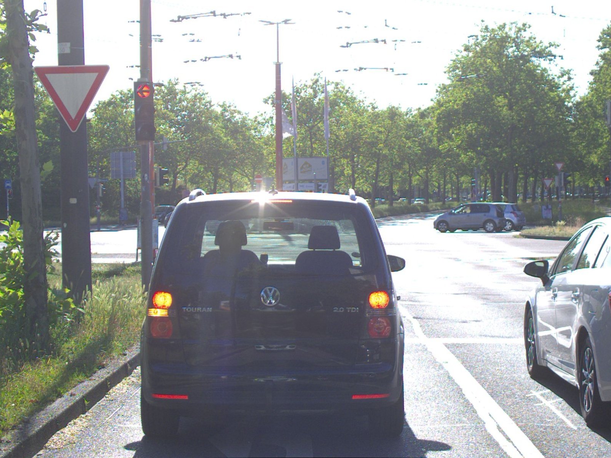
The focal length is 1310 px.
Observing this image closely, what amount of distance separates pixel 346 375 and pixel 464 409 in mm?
2198

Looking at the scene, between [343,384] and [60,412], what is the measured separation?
2.17m

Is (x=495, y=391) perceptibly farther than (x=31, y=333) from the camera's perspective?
No

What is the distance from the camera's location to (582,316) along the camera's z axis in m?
9.57

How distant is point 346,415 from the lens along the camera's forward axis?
836cm

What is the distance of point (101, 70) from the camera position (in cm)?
1450

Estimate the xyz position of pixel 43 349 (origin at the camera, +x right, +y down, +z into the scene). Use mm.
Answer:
(-2373, 1080, 11865)

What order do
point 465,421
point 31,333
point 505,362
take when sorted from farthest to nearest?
point 505,362 → point 31,333 → point 465,421

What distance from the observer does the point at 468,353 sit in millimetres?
13791

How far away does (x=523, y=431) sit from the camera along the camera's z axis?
8.87 meters

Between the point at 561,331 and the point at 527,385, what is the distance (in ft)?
3.19

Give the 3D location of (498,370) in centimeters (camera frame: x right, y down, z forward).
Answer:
(182, 133, 1236)

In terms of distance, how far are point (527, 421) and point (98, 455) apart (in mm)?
3096

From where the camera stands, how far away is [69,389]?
993 cm

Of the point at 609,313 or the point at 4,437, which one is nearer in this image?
the point at 4,437

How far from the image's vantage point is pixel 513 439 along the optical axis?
8.57 metres

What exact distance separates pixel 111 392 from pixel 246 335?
8.99ft

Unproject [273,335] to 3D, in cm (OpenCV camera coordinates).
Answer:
(-20, 65, 799)

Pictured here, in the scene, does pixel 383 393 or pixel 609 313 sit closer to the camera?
pixel 383 393

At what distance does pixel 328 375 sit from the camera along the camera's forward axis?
795 centimetres

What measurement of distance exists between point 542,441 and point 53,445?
124 inches

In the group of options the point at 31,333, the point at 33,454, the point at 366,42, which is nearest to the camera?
the point at 33,454

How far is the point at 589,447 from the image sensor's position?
840 centimetres
